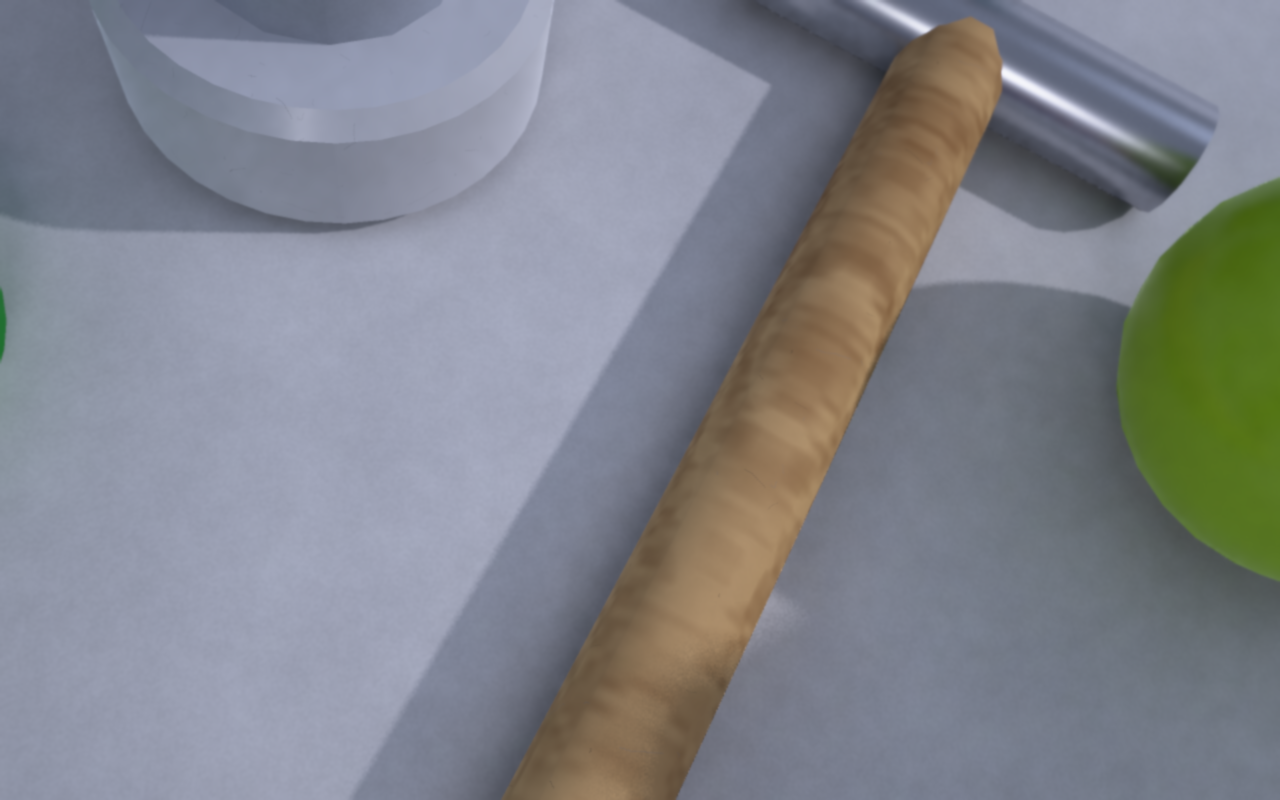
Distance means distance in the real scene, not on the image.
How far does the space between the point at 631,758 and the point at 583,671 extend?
16 mm

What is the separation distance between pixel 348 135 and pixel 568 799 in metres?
0.116

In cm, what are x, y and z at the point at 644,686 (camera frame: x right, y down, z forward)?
(0.1, 4.5, 17.4)

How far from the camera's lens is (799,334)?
204 mm

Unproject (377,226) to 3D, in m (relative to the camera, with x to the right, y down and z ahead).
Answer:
(-0.053, -0.035, 0.224)

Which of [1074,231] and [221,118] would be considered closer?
[221,118]

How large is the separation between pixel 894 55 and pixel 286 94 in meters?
0.132

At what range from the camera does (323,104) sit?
19.2cm

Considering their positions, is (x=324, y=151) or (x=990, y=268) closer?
(x=324, y=151)

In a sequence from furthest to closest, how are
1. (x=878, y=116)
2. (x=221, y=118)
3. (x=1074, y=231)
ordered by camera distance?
(x=1074, y=231) → (x=878, y=116) → (x=221, y=118)

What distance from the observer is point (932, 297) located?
24.2 cm

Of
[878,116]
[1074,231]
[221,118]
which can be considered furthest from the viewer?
[1074,231]

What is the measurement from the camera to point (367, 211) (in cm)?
21.6

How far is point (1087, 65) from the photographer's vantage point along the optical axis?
0.787 ft

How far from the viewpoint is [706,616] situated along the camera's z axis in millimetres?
180

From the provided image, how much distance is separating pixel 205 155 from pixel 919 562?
0.510 ft

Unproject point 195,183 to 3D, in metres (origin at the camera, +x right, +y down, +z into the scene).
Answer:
(-0.088, -0.043, 0.220)

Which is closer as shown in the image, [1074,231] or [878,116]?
[878,116]

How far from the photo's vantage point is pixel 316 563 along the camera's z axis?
19.7 cm

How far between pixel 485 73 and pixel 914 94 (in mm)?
90

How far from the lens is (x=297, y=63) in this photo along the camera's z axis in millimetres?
194

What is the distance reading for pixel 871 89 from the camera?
0.261 m

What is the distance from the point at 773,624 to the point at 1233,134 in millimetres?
177
